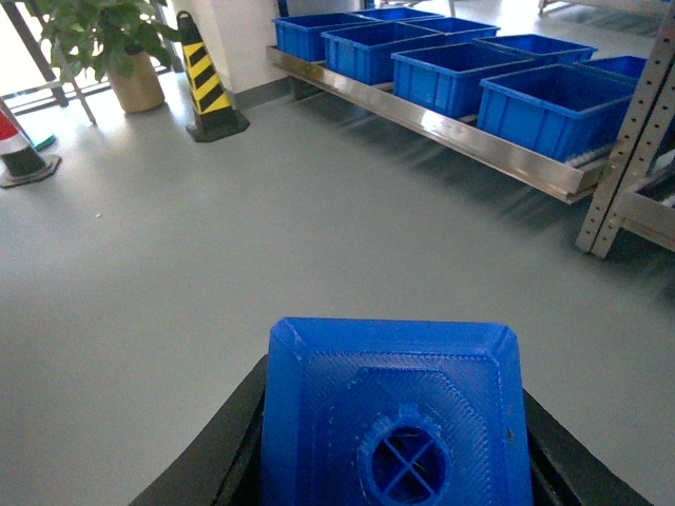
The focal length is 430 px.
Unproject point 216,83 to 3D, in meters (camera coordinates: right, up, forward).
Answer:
(-0.712, 0.987, 2.328)

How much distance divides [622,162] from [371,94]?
1.010 metres

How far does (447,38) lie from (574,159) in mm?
1070

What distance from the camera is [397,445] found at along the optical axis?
6.6cm

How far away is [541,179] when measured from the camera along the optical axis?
132.0 centimetres

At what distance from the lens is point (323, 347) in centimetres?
6.9

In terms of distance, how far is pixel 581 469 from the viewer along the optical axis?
0.064 meters

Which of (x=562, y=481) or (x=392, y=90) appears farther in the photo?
(x=392, y=90)

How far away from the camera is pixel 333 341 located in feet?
0.227

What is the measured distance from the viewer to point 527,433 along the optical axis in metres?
0.070

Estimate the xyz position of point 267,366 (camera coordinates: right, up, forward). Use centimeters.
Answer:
(-1.4, -1.8, 7.6)

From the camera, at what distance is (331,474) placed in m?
0.064

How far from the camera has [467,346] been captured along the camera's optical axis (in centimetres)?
7.0

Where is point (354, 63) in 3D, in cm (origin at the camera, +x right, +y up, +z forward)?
(3.7, 88.7, 188.3)

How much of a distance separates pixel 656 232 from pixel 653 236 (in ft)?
0.044

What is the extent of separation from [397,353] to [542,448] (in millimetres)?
27

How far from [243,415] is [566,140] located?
140.2 centimetres

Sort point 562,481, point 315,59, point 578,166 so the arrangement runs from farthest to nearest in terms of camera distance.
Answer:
point 315,59 → point 578,166 → point 562,481

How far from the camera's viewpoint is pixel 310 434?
6.5 centimetres

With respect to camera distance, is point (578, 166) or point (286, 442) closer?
point (286, 442)

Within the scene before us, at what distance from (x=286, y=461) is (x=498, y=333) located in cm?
4.0

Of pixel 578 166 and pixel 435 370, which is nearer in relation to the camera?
pixel 435 370

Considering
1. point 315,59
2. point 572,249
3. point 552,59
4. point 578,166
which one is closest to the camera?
point 578,166
